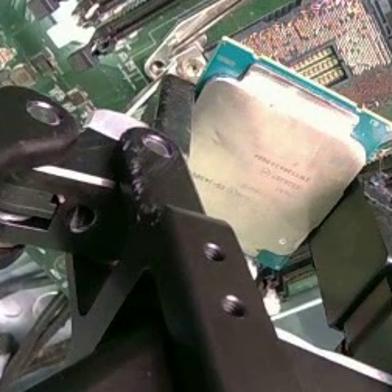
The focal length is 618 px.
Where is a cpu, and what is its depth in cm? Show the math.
Pixel: (274, 165)
Opposite edges: (191, 118), (338, 199)
Size in the image = sqrt((338 - 191)^2 + (199 - 118)^2) = 168 px
Physical size ≈ 4.0 cm
Depth = focal length * physical size / size in the image = 618 * 4.0 / 168 = 14.7 cm
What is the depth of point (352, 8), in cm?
20.2
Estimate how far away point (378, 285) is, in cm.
12.5
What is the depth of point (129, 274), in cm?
9.8
